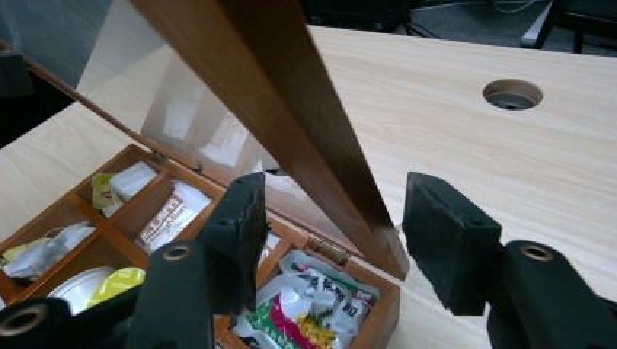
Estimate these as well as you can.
Query: does pixel column 368, row 54 sit closer to the lens than pixel column 553, row 166 does
Result: no
Query: Give the depth of pixel column 152, row 234 relative to the camera. Use cm.
Result: 23.2
Query: what depth is pixel column 162, row 182 at
Use cm.
Result: 24.6
Query: Given 9 cm, is pixel column 600, row 210 nearer the camera than that?
Result: no
Query: Distance of pixel column 553, row 166 relative to pixel column 537, row 29? Use cm.
Result: 149.6
